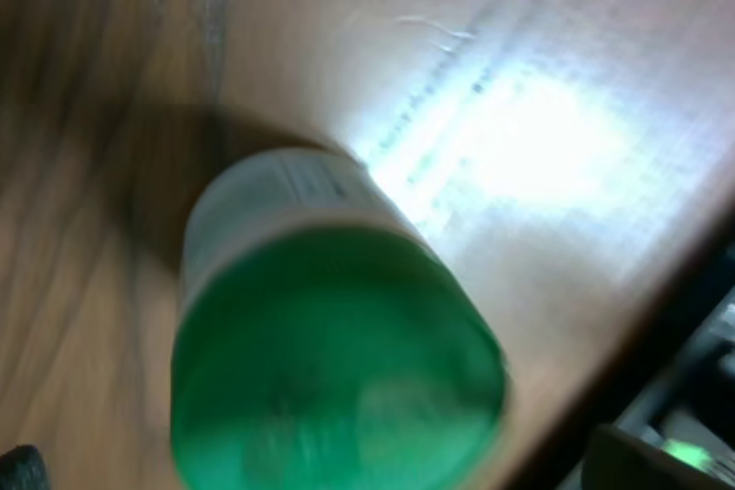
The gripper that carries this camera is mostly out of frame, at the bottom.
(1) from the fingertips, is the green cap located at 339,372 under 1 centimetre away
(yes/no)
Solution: No.
